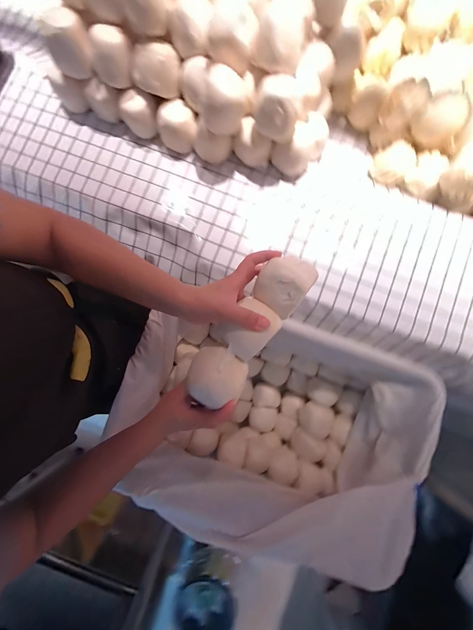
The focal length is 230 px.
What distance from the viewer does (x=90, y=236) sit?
29.5 cm

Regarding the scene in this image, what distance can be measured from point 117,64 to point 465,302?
2.974ft

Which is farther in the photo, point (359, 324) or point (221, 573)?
point (221, 573)

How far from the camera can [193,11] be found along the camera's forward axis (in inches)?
15.82

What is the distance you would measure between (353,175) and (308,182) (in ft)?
0.415

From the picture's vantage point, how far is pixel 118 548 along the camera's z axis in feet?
3.571

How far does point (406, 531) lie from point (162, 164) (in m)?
0.931

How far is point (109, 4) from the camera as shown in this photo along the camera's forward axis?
16.41 inches

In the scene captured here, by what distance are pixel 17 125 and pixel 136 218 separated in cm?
39.8

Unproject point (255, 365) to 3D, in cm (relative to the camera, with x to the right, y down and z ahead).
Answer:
(5.6, 15.3, 69.1)

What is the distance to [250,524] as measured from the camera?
43.3 cm

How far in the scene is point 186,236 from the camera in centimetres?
53.9

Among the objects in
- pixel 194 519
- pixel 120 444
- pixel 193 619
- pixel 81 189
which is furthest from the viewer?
pixel 193 619

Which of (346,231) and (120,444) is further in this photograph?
(346,231)

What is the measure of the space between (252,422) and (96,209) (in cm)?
73.5

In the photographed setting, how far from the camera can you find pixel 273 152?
1.637 feet

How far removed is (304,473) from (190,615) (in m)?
1.061

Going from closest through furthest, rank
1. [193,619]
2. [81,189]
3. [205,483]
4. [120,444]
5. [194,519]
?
[120,444] → [194,519] → [205,483] → [81,189] → [193,619]

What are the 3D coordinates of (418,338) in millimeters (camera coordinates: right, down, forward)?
(398, 51, 499)

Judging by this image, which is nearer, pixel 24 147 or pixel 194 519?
pixel 194 519

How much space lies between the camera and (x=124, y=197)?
1.798 ft

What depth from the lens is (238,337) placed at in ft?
0.972

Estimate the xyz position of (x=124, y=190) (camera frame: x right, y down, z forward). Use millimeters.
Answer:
(-269, -301, 550)
